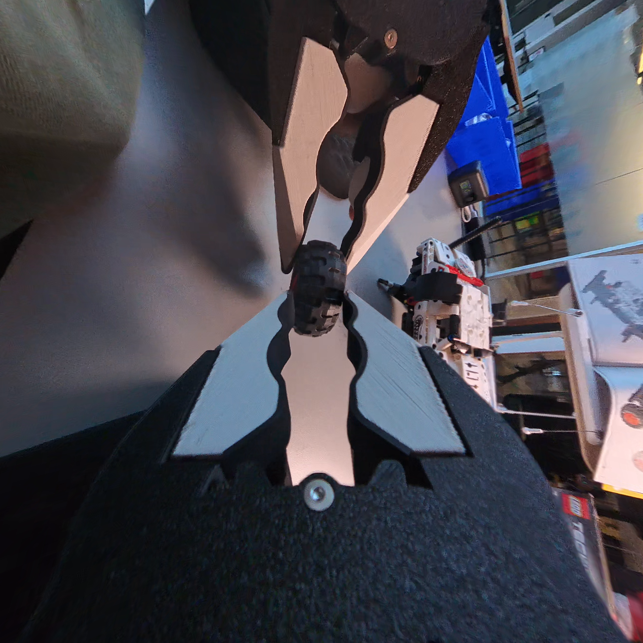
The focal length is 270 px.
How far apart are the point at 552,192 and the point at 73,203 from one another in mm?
5553

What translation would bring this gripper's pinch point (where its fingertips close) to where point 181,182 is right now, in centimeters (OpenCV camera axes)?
(-8.2, -6.6, 0.4)

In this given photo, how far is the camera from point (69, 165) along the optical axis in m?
0.10

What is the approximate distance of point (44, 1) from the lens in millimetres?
79

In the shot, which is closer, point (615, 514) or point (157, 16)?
point (157, 16)

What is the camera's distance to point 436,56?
11.9 centimetres

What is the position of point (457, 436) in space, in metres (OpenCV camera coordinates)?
(0.034, 0.028, 0.067)

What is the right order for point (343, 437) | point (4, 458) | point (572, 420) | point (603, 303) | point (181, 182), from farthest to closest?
point (572, 420) → point (603, 303) → point (343, 437) → point (181, 182) → point (4, 458)

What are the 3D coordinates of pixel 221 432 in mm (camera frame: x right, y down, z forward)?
(-25, 28, 67)

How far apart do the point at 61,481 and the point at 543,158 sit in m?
5.92

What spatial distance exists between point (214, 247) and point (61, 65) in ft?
0.30

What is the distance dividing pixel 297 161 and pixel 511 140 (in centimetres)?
91.6

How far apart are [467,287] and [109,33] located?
274 millimetres

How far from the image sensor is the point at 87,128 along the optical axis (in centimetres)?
9.8

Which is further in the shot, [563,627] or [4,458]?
[4,458]

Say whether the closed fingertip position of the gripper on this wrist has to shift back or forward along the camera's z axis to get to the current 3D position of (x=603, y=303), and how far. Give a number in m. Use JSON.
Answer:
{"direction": "forward", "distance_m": 0.297}

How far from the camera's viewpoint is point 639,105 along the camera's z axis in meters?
3.37

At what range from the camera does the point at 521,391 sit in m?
4.10

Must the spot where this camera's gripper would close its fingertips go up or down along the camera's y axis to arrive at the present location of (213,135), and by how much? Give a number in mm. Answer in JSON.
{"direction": "up", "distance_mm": 108}

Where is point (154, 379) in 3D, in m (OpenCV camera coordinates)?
(-0.083, 0.029, 0.133)

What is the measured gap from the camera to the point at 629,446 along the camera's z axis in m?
0.38

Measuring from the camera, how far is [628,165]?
3.34 metres

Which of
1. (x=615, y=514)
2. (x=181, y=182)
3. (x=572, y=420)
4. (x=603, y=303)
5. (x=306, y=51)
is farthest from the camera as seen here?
(x=572, y=420)

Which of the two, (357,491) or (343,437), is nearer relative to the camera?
(357,491)

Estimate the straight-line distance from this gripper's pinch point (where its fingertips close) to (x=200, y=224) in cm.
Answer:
8.5

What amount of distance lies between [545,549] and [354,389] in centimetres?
4.8

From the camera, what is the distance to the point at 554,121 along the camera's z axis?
4.02 m
